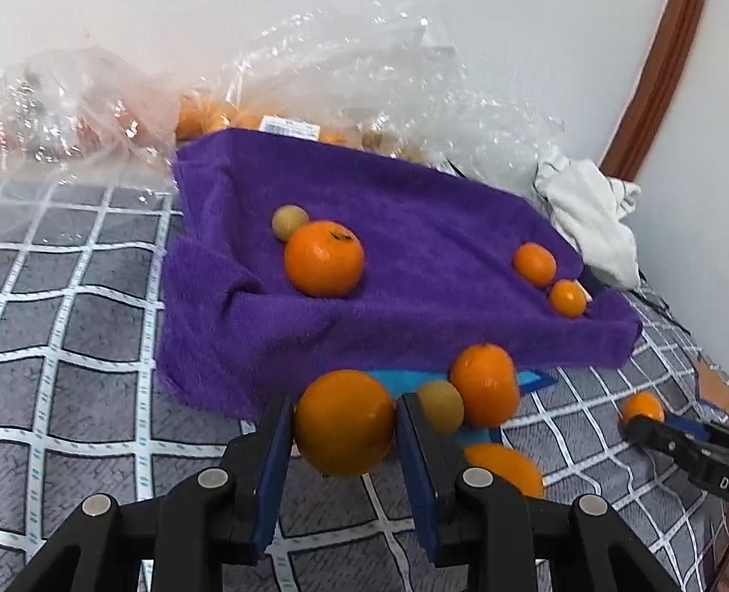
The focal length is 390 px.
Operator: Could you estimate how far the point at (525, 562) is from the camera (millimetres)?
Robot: I'd say 52 millimetres.
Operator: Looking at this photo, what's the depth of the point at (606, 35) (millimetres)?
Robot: About 467 millimetres.
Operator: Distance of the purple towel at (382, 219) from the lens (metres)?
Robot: That's 0.312 metres.
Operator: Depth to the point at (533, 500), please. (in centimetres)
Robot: The point at (533, 500) sits about 7.2 centimetres away.
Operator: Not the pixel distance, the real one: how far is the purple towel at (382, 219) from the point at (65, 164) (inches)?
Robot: Somewhere around 9.7 inches.
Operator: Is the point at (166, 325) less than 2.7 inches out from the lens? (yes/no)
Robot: no
